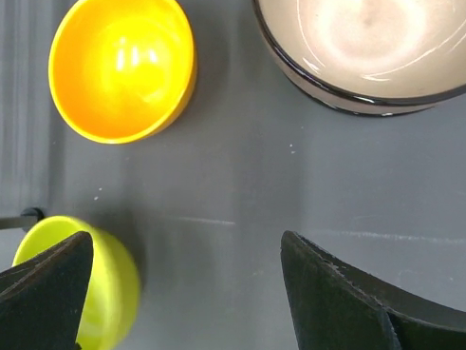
Tell me whether the yellow-green bowl near [114, 287] is left or right of the end effector. Reply in plain English.
That's left.

What's the forward offset of the yellow-green bowl near [114, 287] from the fingertips along the tool axis? Reply in plain English.
About 3.0cm.

